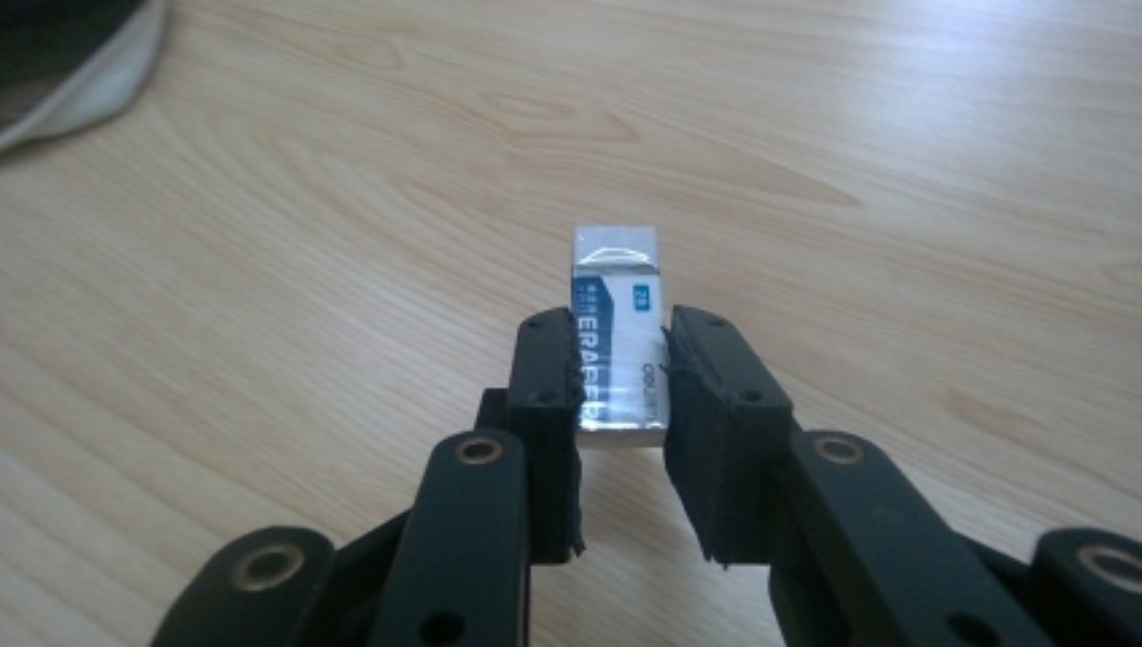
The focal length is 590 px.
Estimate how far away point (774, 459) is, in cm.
7.3
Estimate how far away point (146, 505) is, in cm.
14.7
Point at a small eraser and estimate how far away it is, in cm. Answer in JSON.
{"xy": [618, 289], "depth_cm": 9.6}
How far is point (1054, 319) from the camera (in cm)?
15.0
